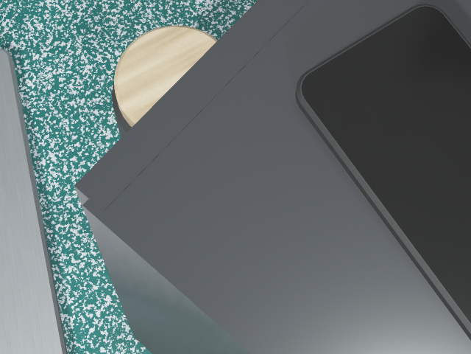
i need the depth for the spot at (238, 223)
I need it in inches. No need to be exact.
17
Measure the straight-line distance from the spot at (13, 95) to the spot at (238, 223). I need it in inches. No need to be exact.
13
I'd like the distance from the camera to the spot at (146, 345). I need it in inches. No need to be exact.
26
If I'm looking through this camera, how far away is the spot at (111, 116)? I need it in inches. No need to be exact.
28
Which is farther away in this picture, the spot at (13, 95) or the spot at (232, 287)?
spot at (13, 95)
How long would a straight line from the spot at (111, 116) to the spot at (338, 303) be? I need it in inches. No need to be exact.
13
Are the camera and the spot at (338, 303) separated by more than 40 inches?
No.
